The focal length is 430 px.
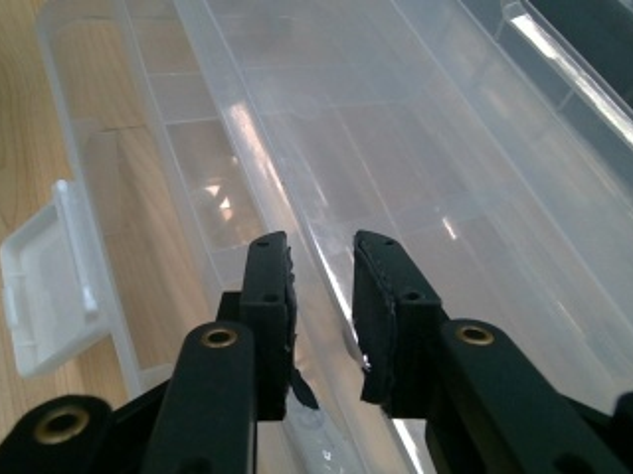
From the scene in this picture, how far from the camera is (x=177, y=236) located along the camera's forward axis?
286mm

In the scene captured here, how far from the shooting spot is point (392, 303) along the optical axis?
0.256 feet

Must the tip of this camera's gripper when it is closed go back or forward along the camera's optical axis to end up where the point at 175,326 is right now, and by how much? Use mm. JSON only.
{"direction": "forward", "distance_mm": 142}

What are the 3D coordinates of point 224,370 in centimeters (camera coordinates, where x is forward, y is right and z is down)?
(6.1, -1.3, 1.9)

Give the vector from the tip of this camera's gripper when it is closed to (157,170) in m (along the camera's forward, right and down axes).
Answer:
(0.196, -0.118, -0.055)

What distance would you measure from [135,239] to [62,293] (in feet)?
0.335

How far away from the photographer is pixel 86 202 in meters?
0.170

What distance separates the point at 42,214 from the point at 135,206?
0.103 meters

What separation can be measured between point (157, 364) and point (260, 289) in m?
0.190

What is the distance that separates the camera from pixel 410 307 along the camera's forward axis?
7.6 cm

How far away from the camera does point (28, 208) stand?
0.263 metres

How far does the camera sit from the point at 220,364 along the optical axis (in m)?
0.063

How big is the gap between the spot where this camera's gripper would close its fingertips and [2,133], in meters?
0.289

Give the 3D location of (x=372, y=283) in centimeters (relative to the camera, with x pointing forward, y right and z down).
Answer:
(8.8, 1.1, 0.9)

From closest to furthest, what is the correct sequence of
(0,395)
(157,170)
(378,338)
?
(378,338) → (0,395) → (157,170)

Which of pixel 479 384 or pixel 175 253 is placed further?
pixel 175 253

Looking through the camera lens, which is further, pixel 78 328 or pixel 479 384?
pixel 78 328

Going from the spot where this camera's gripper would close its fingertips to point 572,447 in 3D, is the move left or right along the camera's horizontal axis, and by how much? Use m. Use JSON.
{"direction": "right", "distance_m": 0.028}

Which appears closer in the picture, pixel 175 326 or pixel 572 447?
pixel 572 447

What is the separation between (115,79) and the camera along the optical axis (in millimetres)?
343

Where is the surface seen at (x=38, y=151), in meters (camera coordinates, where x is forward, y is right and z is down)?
(0.286, -0.194, -0.060)

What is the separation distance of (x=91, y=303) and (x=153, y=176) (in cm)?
17.1

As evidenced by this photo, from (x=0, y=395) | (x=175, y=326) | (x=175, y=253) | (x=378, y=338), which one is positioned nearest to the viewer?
(x=378, y=338)

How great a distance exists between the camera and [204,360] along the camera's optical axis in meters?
0.063

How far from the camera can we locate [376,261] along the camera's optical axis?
9.1cm

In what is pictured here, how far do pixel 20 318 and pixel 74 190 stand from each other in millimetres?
61

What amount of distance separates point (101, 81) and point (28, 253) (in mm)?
204
